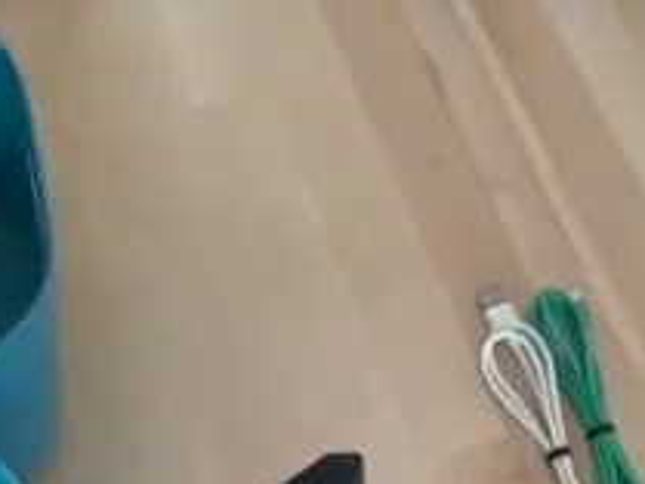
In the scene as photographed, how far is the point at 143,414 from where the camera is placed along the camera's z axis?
1.597 feet

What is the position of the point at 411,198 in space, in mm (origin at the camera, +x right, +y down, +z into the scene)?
(51, -24, 561)

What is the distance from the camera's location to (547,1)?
645 millimetres

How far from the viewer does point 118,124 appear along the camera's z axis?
57.0cm

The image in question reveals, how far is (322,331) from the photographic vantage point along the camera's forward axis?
1.692 ft

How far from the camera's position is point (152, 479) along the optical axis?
1.545ft

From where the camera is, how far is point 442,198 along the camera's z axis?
56.2 cm

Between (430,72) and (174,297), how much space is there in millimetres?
209

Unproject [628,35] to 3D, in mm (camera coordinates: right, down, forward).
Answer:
(197, -133, 638)

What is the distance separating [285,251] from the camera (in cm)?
53.7

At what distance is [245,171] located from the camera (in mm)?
561

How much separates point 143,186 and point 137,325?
0.266 ft

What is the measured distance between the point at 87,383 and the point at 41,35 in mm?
213

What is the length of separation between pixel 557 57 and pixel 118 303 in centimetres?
30.5

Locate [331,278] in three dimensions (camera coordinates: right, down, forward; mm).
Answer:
(6, 20, 531)

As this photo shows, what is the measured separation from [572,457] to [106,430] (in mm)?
226

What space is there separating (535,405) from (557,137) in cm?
17.4

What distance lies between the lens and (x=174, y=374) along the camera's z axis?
49.8 centimetres
